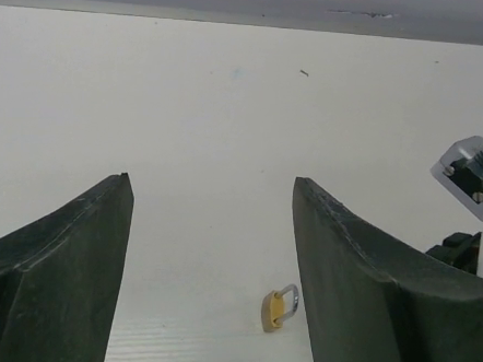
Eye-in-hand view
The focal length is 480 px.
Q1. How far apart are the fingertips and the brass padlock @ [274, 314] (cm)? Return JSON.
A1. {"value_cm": 28.4}

